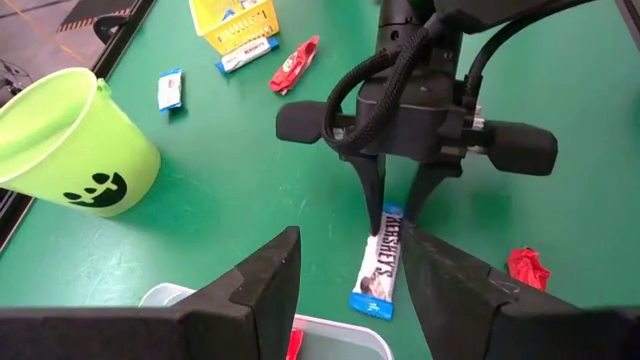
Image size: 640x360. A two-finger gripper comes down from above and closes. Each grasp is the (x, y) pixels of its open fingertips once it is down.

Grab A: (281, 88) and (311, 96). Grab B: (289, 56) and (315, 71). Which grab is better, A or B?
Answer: B

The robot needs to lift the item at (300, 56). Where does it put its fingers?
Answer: [[279, 62], [315, 74]]

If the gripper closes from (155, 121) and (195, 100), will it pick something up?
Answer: No

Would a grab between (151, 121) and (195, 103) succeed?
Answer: No

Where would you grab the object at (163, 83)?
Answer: [[152, 102], [194, 82]]

